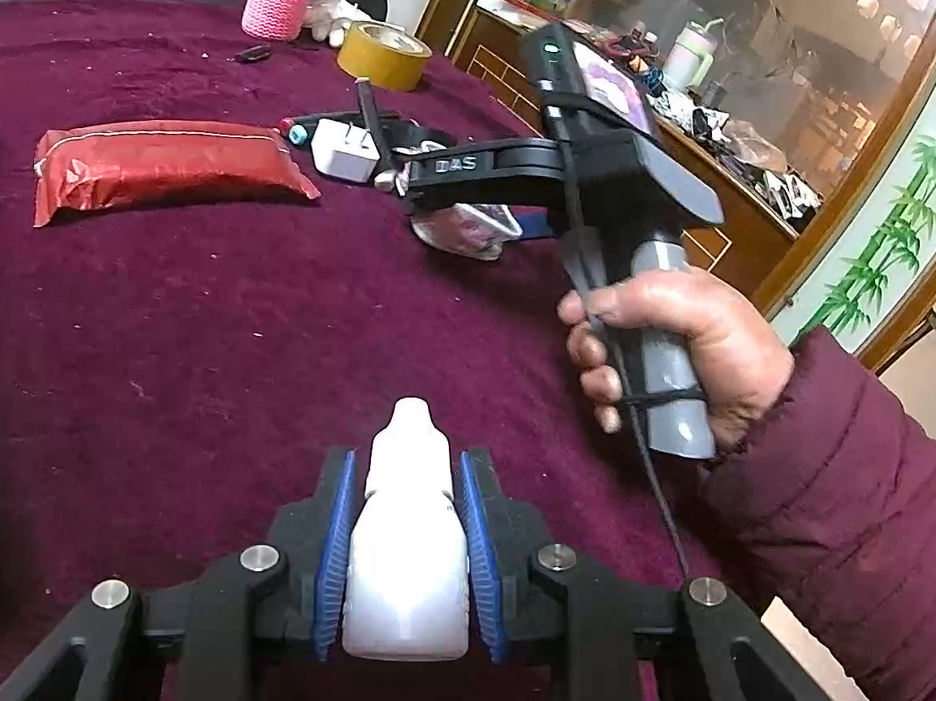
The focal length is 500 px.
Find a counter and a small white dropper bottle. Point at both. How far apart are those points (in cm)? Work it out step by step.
Counter: at (216, 314), depth ~ 21.0 cm
Small white dropper bottle: at (408, 549), depth ~ 9.1 cm
Offset in the image plane ~ 9.9 cm
Depth offset = 21.0 - 9.1 = 11.9 cm
Straight-line distance = sqrt(offset in the image plane**2 + depth offset**2) = sqrt(9.9**2 + 11.9**2) = 15.5 cm
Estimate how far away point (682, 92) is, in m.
1.00
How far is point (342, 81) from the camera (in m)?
0.50
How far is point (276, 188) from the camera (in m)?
0.28
